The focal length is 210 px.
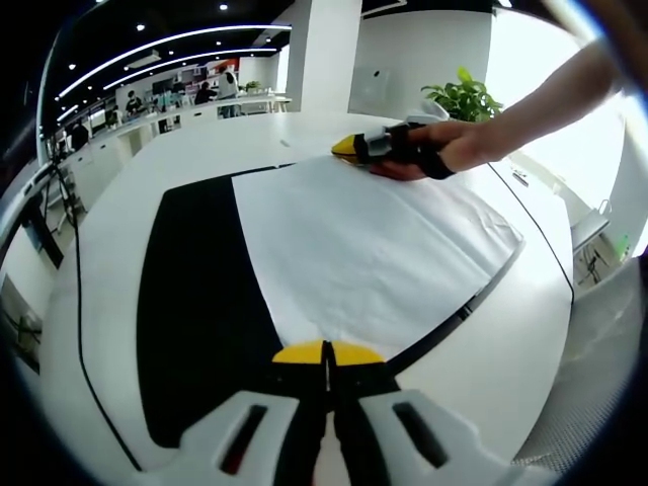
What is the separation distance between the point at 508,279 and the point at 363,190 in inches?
8.41

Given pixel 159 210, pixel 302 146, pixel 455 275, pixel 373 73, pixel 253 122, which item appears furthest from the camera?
pixel 373 73

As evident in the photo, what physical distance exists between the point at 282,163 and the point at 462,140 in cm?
27.3

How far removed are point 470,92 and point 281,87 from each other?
18.839 ft

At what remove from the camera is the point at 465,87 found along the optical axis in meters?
0.539

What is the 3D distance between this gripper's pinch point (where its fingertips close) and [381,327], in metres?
0.037

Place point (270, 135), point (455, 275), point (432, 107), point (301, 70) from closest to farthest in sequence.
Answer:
point (455, 275), point (432, 107), point (270, 135), point (301, 70)

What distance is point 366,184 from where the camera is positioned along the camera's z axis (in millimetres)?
277

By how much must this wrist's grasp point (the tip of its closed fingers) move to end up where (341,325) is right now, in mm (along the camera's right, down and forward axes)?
(6, -5, 16)

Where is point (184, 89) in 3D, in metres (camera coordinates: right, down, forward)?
(-2.991, -3.242, 2.849)

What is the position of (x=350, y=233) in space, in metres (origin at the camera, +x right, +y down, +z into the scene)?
(0.023, -0.010, 0.202)

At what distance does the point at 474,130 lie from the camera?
7.30 inches

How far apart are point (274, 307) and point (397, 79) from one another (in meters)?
3.335

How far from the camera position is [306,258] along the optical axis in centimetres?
17.5

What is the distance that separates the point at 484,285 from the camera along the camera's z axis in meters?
0.159

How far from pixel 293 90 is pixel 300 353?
3122 millimetres

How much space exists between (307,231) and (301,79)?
2.816 metres

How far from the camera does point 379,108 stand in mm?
2740

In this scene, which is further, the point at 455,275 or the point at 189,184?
the point at 189,184

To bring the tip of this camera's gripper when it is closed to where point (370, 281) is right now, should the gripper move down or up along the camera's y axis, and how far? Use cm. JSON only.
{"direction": "up", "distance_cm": 2.9}

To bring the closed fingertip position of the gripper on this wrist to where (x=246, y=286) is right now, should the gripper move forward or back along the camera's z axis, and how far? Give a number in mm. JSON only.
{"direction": "forward", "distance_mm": 35}

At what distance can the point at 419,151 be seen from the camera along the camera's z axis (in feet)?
0.829

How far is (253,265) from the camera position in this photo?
0.165 metres

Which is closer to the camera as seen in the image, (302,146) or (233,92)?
(302,146)

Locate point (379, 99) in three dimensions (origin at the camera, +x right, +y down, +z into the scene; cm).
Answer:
(79.8, -218.6, 265.0)

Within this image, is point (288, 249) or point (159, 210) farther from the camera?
point (159, 210)

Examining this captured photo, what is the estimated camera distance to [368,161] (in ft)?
1.021
